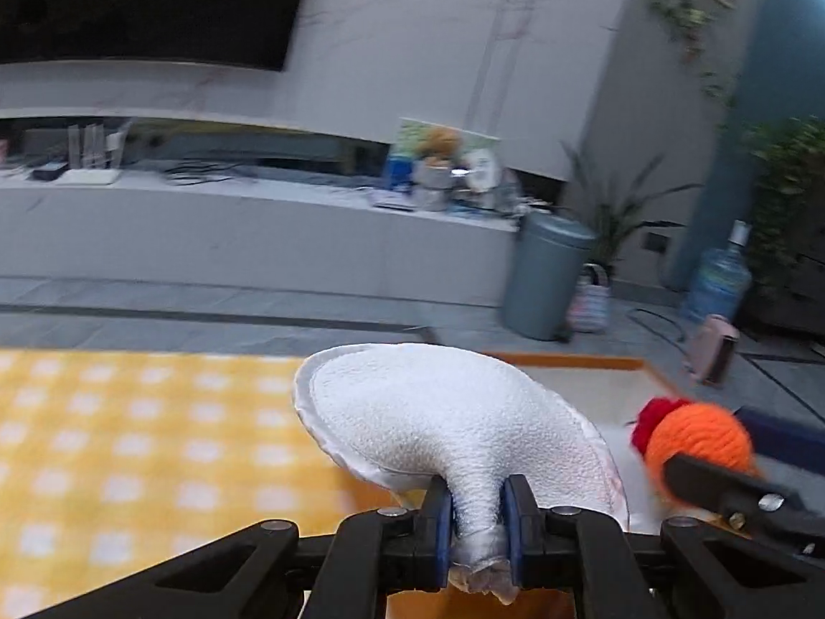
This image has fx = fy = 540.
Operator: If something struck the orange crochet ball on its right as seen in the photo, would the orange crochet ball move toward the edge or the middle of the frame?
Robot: the middle
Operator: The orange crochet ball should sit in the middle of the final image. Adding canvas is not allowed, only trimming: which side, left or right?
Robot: left
